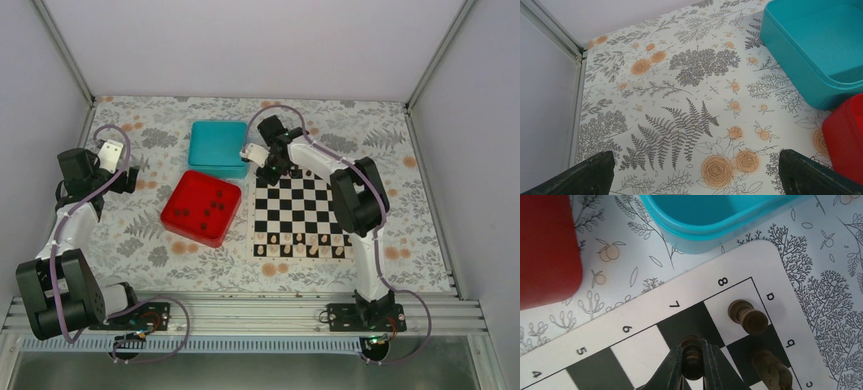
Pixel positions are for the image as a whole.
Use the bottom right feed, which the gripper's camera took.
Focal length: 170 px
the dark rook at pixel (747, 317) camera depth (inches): 3.6
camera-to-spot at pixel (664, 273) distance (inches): 4.7
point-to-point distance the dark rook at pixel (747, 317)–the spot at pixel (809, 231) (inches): 3.1
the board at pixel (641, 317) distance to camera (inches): 4.8
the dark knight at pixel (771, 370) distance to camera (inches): 3.9
